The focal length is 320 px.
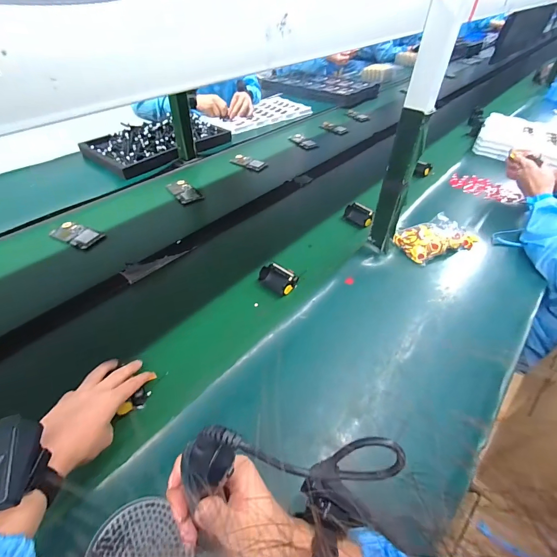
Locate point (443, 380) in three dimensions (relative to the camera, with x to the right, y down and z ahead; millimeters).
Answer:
(269, 166, 523)

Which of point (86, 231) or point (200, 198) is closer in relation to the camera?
point (86, 231)

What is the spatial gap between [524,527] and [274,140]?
122.6cm

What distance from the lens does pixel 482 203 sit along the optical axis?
36.68 inches

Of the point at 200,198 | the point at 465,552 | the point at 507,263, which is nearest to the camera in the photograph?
the point at 465,552

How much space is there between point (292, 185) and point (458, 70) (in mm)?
2122

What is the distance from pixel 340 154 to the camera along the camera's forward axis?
1136 mm

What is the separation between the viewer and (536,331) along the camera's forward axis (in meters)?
0.871

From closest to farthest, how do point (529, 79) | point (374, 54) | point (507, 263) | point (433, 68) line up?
point (433, 68)
point (507, 263)
point (529, 79)
point (374, 54)

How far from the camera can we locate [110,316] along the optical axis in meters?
0.625

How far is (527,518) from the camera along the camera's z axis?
54.0cm

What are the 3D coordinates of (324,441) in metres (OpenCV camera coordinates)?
(0.067, 0.237, 0.465)

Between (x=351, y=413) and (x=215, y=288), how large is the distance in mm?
442

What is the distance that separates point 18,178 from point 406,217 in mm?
1365

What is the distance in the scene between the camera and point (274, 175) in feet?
3.603

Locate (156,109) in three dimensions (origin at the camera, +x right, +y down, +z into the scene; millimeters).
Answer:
(-467, -649, 1233)

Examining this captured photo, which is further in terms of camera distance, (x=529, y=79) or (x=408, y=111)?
(x=529, y=79)

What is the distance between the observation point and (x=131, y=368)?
491 millimetres

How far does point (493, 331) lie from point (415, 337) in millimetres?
144

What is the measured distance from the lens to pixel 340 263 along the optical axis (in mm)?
700

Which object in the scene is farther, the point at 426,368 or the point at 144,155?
the point at 144,155

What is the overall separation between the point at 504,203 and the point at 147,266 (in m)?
0.978

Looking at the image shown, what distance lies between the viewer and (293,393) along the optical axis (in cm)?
50.8
